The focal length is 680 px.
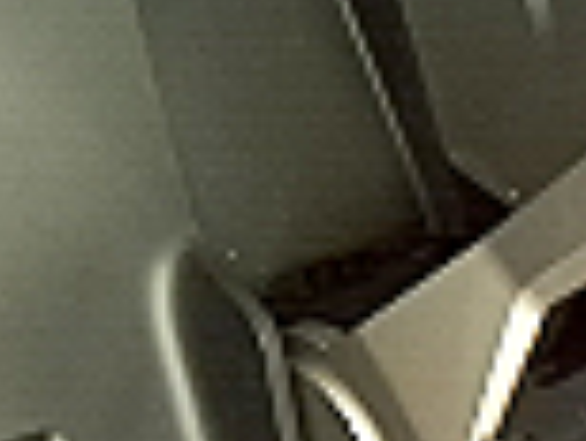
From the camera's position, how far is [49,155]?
0.33 m

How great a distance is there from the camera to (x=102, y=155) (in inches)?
13.81

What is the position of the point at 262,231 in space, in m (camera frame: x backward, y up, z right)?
(-0.435, -0.007, -0.020)

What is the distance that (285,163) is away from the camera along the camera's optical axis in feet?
1.48

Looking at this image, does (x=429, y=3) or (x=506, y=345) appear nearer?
(x=506, y=345)

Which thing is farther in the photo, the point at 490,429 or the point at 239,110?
the point at 239,110

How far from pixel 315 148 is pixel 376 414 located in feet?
0.67

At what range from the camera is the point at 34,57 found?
335mm

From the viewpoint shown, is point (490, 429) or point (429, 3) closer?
point (490, 429)

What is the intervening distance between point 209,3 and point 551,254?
28.1 centimetres

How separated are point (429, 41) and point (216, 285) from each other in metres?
0.25

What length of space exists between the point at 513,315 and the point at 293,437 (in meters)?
0.13

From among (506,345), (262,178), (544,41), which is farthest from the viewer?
(544,41)

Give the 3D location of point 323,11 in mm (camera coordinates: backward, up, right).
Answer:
(-496, 150, 20)

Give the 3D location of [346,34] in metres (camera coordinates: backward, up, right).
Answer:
(-0.502, 0.134, 0.036)

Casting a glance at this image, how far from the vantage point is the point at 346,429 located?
0.33 meters

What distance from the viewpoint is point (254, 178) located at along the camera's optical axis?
17.22 inches

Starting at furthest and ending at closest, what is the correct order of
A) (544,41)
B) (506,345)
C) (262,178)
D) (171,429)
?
(544,41)
(262,178)
(171,429)
(506,345)

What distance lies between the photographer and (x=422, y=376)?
0.30m

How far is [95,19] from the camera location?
0.36m

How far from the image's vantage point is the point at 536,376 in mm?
280

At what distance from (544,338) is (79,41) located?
26.0 cm

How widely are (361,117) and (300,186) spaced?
0.07m
